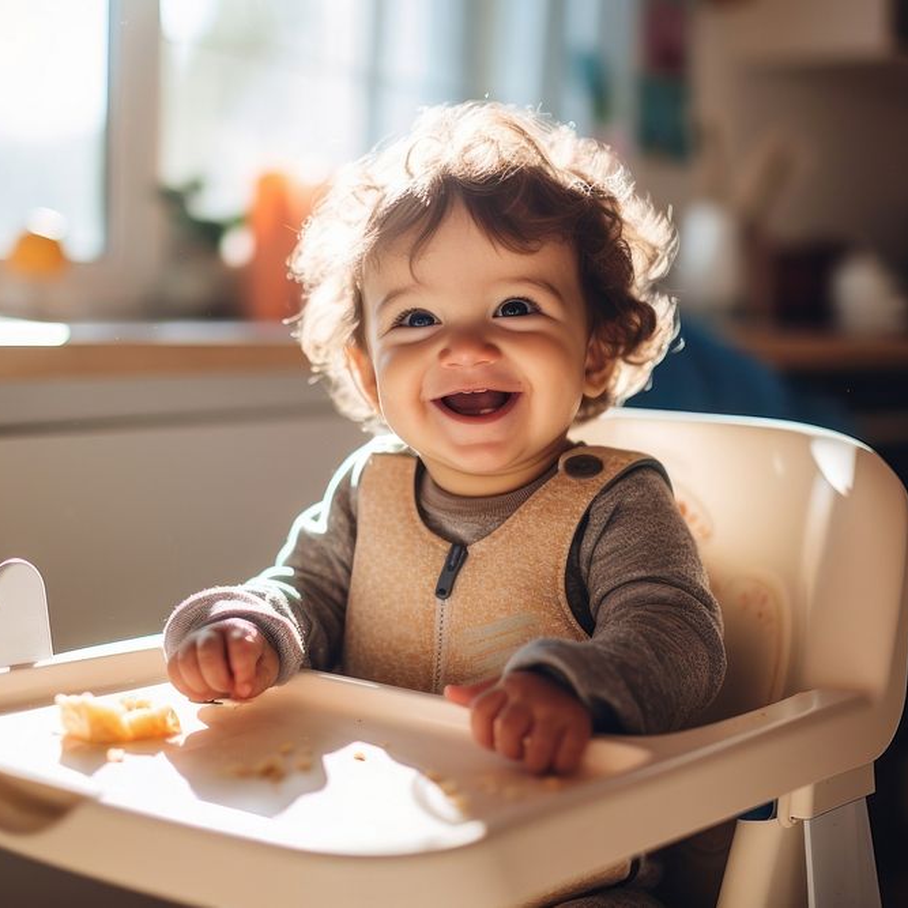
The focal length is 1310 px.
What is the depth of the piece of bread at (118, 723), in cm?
73.8
